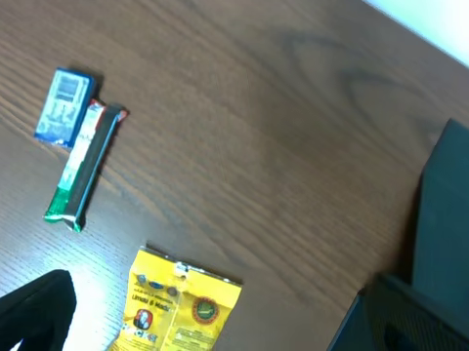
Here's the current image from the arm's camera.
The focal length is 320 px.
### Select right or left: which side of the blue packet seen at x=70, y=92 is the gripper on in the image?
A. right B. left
A

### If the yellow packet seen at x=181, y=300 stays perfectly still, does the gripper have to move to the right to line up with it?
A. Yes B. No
B

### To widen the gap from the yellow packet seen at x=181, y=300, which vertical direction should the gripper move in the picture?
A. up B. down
A

